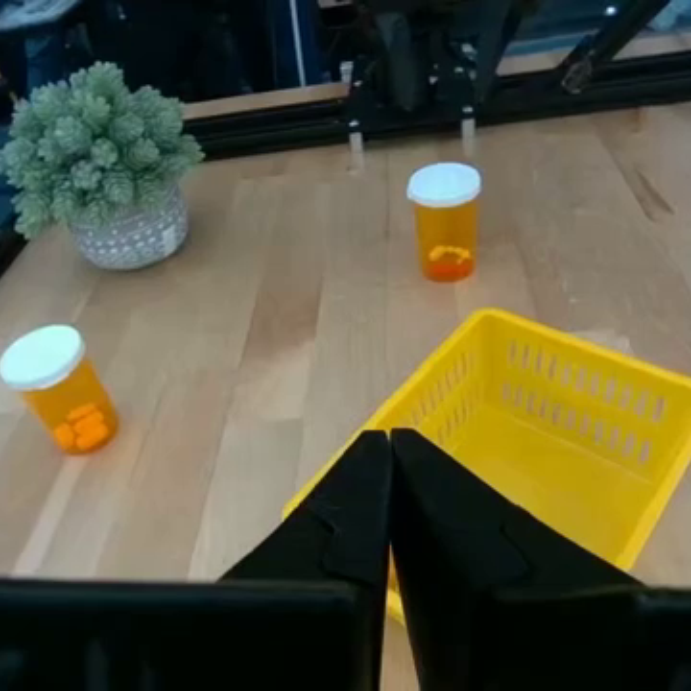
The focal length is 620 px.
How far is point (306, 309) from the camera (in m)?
0.422
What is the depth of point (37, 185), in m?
0.428
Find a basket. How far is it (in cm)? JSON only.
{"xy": [544, 432], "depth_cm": 31.1}
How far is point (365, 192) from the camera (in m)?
0.530
